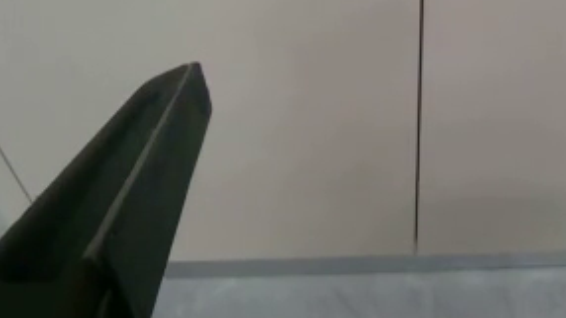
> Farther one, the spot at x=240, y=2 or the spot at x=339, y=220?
the spot at x=339, y=220
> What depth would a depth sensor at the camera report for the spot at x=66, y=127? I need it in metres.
0.591 metres
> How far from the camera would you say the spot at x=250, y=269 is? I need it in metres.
0.834 metres
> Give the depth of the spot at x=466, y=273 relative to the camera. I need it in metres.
0.794 metres
